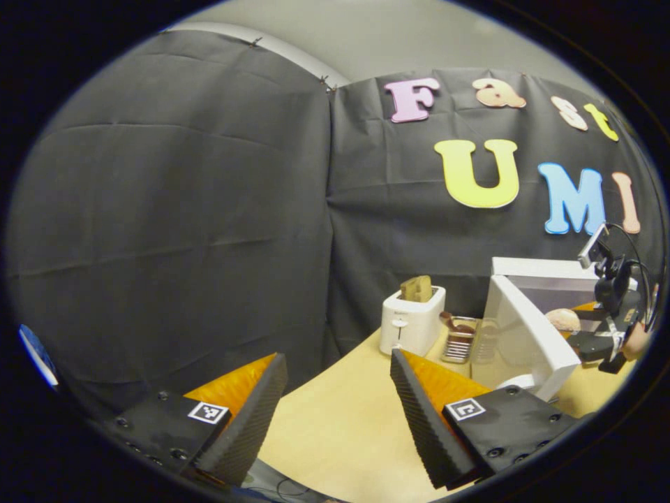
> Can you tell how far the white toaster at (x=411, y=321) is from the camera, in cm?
Approximately 50.7cm
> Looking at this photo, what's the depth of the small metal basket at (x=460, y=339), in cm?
Approximately 47.6cm
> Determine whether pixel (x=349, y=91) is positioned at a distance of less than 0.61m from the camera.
Nope
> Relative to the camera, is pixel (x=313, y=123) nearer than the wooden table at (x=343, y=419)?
Nope
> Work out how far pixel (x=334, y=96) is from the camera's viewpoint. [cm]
Approximately 98.9cm
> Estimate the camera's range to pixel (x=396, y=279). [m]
Approximately 0.940m
